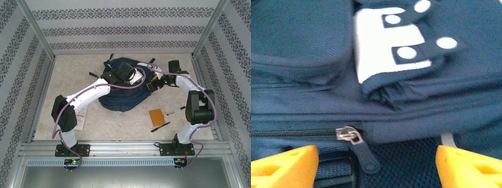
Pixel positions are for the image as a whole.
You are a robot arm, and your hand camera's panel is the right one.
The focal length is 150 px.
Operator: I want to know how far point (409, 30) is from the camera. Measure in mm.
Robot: 154
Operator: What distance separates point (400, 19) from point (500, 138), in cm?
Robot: 14.3
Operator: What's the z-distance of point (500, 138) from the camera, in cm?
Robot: 12.7
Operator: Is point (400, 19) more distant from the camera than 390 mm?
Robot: No.
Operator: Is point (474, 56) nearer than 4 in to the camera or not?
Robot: No.
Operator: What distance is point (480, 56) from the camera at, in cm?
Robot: 13.7
